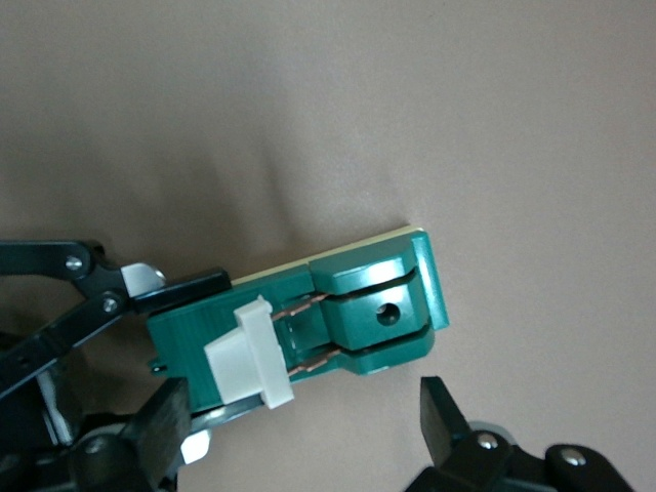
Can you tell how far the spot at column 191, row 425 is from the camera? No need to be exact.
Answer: 15 centimetres
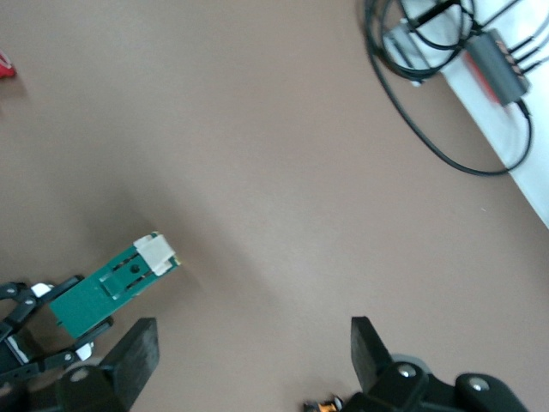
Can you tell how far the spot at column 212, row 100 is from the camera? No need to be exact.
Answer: 38 centimetres
